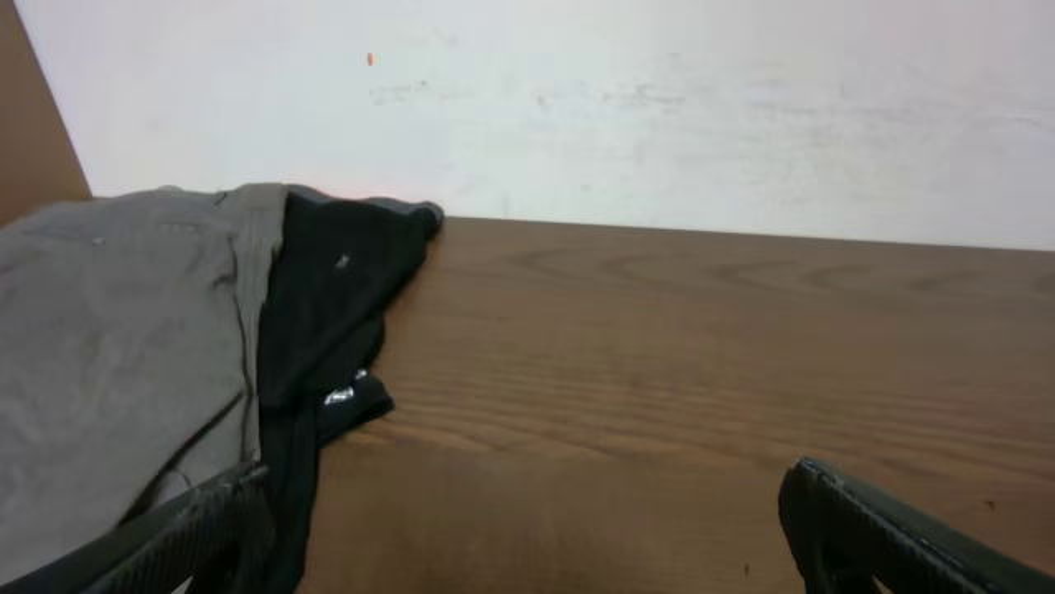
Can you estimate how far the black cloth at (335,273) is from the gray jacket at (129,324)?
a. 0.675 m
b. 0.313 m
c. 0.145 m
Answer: c.
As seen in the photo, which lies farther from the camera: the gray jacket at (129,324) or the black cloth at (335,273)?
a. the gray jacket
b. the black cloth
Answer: b.
